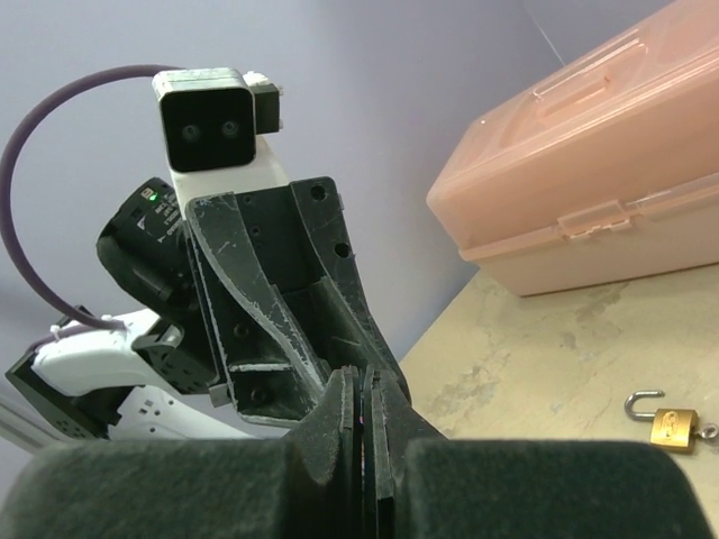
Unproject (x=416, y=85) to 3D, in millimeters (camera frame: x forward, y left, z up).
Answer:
(816, -95, 307)

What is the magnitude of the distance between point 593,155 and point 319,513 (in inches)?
19.62

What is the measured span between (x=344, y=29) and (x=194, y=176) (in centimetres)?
62.9

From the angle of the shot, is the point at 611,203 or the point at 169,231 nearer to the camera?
the point at 169,231

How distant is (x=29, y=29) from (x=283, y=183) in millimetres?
618

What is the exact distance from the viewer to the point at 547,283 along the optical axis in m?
0.645

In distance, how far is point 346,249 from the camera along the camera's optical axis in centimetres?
22.2

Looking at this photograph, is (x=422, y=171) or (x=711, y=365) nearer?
(x=711, y=365)

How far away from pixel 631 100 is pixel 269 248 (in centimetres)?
37.4

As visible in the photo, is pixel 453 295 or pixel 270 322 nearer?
pixel 270 322

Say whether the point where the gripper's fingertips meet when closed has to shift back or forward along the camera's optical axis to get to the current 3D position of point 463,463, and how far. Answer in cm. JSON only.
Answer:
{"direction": "back", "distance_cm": 11.5}

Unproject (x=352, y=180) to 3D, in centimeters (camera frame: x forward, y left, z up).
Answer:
(80.5, 1.2, 14.6)

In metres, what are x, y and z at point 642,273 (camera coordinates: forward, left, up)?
(0.551, -0.326, -0.005)

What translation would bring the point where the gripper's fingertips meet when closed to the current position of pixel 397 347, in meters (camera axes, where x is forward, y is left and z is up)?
(0.718, -0.065, -0.111)

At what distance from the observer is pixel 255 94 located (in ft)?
0.783

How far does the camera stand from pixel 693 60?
38.6 cm

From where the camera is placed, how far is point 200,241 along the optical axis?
0.210 meters

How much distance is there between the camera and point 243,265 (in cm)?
20.4

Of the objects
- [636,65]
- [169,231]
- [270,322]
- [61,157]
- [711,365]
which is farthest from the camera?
[61,157]

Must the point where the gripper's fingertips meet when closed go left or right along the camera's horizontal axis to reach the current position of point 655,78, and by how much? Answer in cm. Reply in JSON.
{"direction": "right", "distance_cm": 25.5}

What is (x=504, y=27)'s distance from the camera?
0.848 metres

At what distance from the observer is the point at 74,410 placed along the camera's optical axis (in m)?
0.487

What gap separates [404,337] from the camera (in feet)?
2.848

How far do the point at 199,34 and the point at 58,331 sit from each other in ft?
1.525

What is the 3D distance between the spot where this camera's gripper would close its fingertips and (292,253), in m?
0.091

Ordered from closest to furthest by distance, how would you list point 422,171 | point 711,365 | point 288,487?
point 288,487 < point 711,365 < point 422,171

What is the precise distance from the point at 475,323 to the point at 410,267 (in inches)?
6.49
